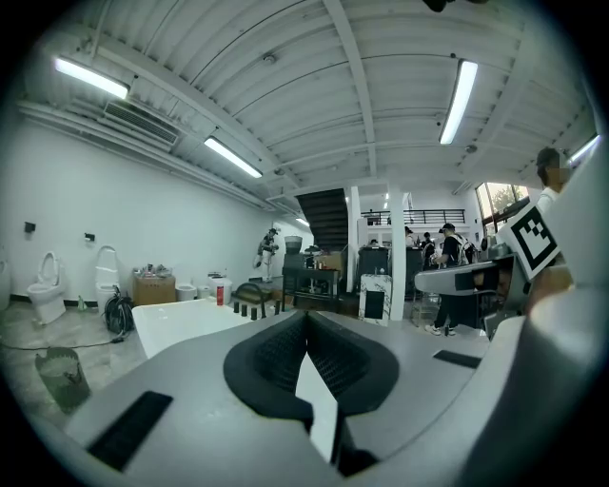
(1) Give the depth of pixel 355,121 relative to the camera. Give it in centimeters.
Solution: roughly 233.6 cm
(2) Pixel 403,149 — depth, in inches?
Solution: roughly 113.6 in
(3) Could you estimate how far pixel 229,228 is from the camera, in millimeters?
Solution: roughly 4874 mm
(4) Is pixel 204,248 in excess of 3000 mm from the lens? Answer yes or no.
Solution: yes
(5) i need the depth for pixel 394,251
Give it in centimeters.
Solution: roughly 330.5 cm
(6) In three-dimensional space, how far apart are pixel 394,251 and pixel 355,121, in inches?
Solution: roughly 123.1 in
